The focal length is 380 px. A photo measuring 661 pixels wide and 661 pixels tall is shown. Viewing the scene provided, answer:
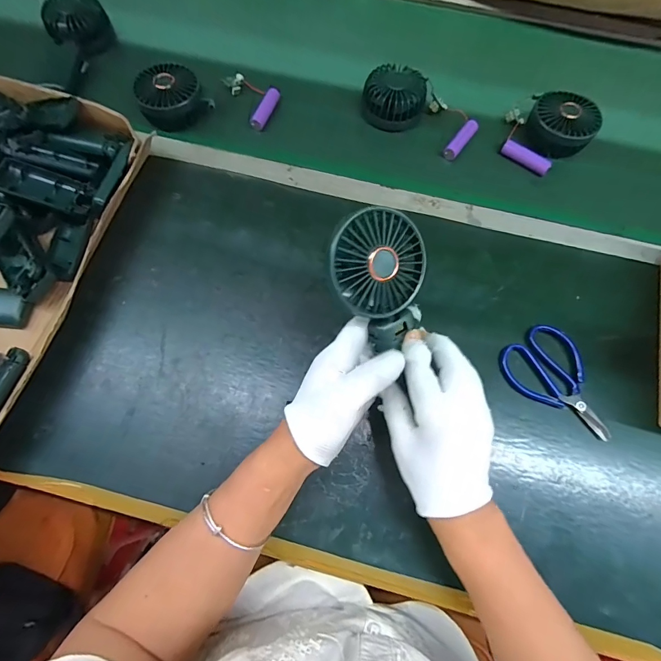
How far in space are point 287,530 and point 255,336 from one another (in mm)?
197

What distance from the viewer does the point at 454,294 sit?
0.433 metres

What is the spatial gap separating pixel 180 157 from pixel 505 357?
18.92 inches

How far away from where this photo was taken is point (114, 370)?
0.411 meters

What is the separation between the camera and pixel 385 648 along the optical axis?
0.270m

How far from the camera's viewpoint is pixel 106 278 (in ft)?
1.479

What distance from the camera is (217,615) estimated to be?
0.307 meters

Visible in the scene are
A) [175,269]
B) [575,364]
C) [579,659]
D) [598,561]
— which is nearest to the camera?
[579,659]

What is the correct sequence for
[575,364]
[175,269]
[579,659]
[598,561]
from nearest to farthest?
1. [579,659]
2. [598,561]
3. [575,364]
4. [175,269]

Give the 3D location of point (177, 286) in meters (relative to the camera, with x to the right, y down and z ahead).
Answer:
(-0.178, -0.050, 0.441)

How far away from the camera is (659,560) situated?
352 millimetres

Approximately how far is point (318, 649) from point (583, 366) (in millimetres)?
366

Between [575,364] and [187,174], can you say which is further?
[187,174]

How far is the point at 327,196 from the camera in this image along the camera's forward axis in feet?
1.561

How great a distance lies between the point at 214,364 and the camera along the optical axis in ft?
1.355

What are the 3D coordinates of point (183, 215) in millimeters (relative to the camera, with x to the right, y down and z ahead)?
(-182, -142, 472)

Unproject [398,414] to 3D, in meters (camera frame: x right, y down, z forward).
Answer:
(0.058, 0.072, 0.321)

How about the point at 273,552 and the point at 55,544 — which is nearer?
the point at 273,552

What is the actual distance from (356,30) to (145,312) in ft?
2.068

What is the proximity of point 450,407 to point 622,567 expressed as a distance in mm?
237

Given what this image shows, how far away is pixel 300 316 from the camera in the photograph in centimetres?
43.3

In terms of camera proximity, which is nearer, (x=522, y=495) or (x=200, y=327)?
(x=522, y=495)

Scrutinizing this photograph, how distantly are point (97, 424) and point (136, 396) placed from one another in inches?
1.84
